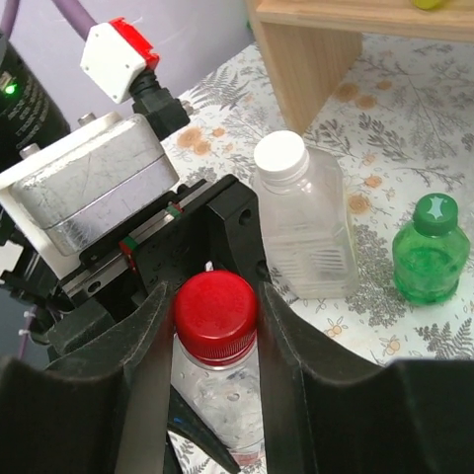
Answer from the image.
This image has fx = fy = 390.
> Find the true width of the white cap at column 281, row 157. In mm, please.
Somewhere near 38 millimetres.
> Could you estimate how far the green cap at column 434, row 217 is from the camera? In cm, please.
Depth: 29.1 centimetres.
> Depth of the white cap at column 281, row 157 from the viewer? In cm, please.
Somewhere near 28.6 centimetres.
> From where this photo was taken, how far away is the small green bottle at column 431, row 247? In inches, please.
It's 12.3 inches away.
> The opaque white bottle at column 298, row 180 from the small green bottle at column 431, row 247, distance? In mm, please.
Roughly 125 millimetres.
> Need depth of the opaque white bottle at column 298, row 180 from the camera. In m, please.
That's 0.293 metres.
